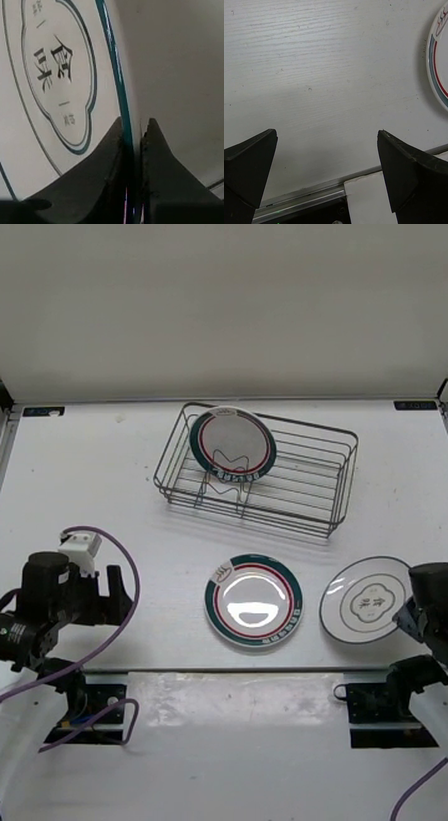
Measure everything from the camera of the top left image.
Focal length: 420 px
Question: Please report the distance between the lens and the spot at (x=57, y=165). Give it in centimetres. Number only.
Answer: 23

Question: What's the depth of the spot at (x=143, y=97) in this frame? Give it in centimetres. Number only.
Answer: 25

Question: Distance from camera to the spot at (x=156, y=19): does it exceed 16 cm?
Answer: yes

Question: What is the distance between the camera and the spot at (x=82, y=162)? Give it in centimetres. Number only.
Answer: 10

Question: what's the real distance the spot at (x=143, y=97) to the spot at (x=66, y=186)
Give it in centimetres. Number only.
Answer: 16

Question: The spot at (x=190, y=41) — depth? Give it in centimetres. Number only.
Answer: 23

